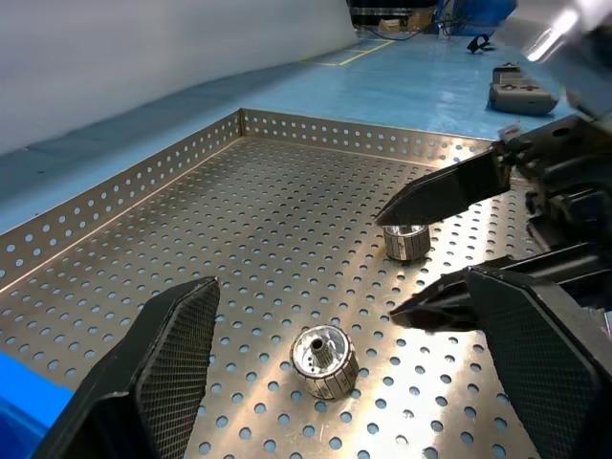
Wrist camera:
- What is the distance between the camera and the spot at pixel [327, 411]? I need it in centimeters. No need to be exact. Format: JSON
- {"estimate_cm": 21}
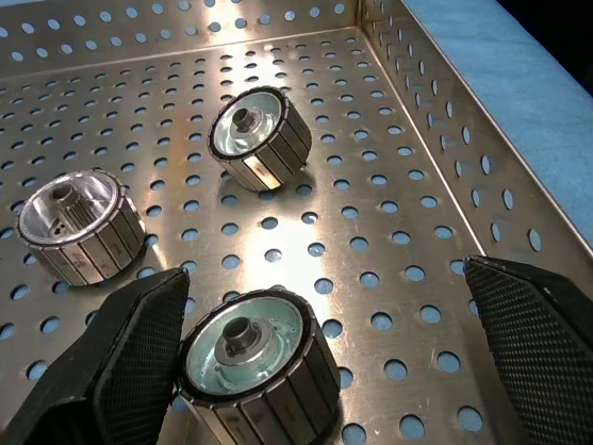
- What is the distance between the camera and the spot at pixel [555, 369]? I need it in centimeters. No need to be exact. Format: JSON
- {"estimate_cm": 7}
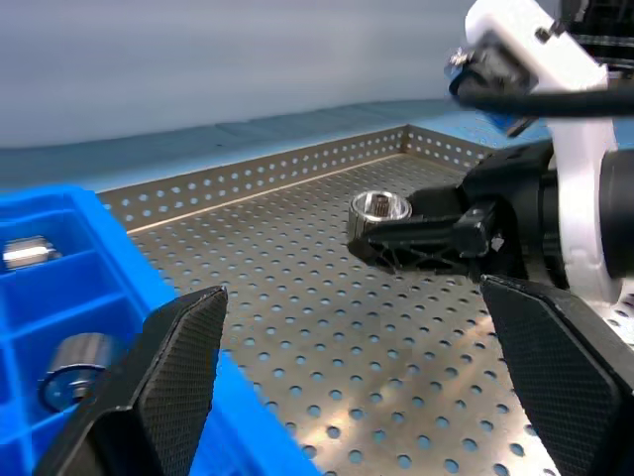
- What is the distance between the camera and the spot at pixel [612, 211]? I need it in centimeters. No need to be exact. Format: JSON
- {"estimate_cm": 13}
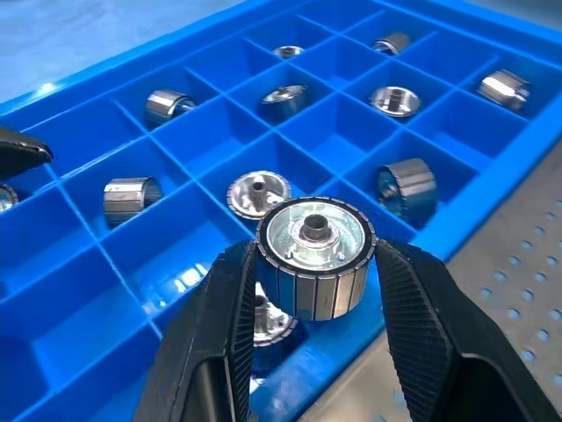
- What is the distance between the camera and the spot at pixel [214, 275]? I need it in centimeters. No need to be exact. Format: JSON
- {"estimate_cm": 8}
